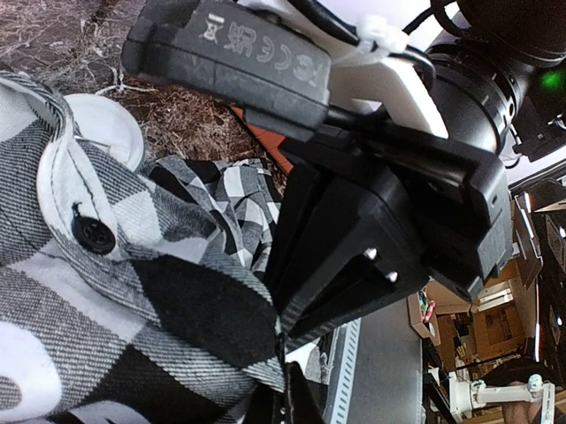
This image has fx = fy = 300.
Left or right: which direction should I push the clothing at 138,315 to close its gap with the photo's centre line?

Right.

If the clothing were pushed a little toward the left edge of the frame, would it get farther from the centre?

Yes.

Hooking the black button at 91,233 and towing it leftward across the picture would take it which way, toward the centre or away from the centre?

Away from the centre.

